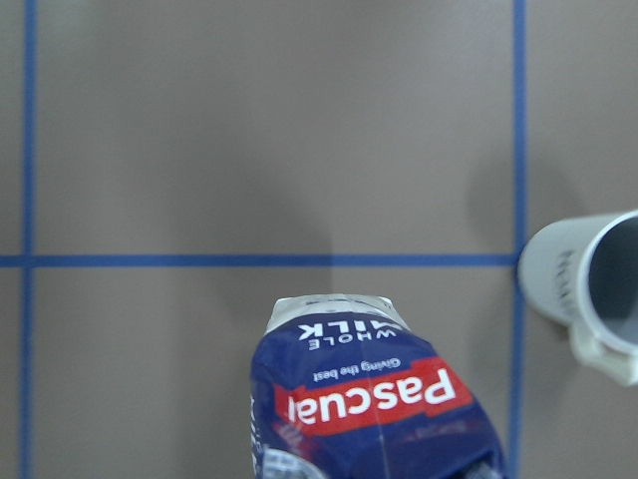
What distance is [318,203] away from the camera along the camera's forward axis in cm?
37.6

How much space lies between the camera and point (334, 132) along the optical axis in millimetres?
374

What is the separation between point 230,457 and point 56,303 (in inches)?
7.60

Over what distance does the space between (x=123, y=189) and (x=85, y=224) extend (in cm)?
4.3

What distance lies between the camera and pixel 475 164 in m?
0.37

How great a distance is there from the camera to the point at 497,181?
1.222ft

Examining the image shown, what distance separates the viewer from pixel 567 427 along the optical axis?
0.38 metres

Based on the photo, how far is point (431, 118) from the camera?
0.37 m

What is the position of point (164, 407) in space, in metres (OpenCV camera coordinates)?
(-0.128, 0.137, 0.384)

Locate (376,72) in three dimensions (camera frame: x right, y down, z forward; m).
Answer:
(0.046, -0.136, 0.372)

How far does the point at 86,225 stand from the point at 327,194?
200 mm

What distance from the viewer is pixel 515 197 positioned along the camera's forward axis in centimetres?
37.2

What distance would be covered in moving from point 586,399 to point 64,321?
43.4 centimetres

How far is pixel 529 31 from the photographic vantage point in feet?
1.21

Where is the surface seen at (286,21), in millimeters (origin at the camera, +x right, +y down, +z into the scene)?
(-26, -177, 373)

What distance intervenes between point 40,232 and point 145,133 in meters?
0.12

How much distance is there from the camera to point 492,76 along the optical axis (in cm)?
37.0

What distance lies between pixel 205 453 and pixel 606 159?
1.326 feet
